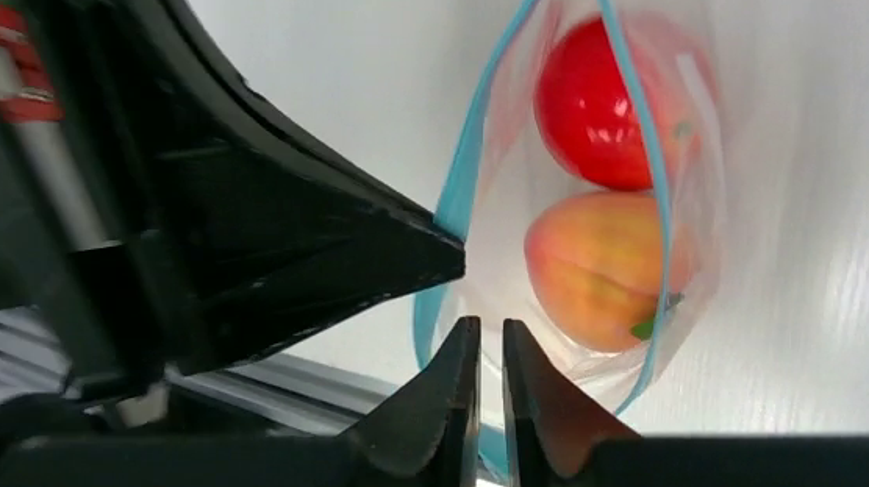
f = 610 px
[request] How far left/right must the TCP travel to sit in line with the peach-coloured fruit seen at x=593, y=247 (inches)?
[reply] My estimate is 1.7 inches to the right.
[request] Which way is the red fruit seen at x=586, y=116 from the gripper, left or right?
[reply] Confirmed: right.
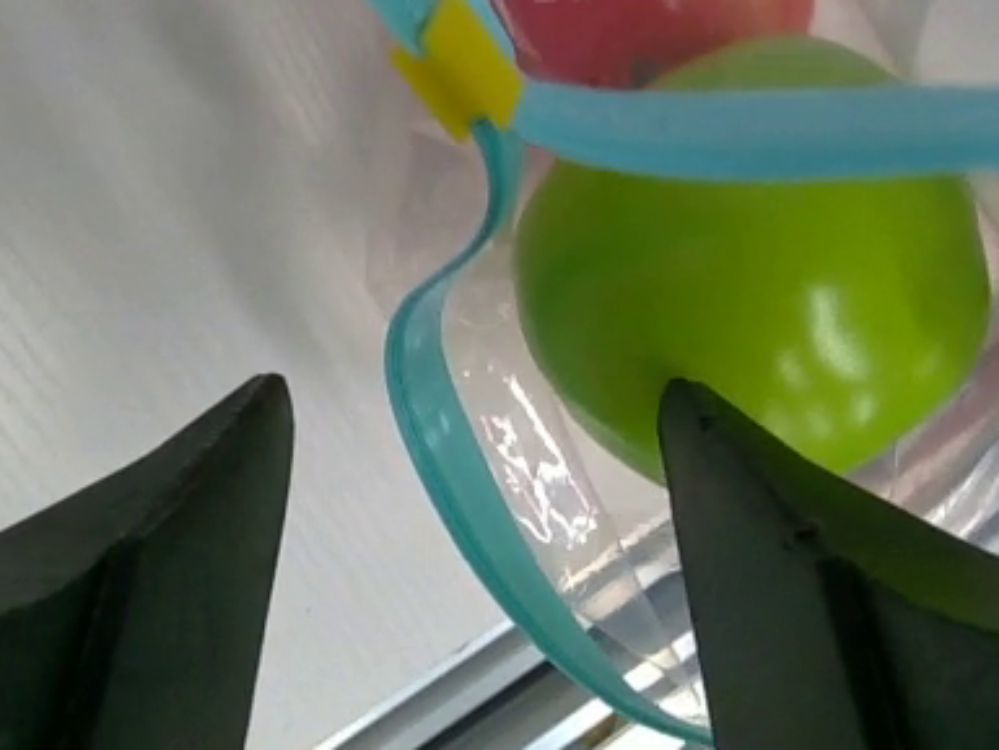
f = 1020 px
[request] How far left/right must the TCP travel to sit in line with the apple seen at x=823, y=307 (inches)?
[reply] My estimate is 1.9 inches to the right.
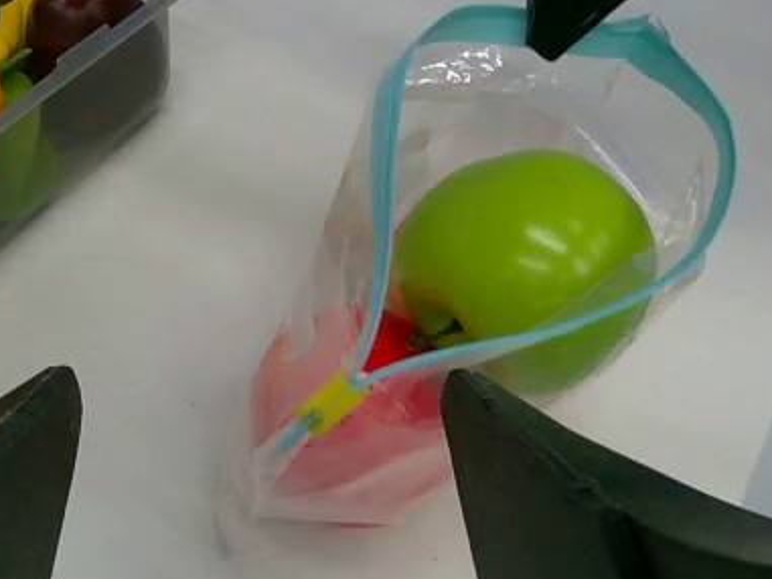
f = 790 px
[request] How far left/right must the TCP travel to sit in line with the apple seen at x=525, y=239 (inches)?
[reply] My estimate is 2.9 inches to the right.
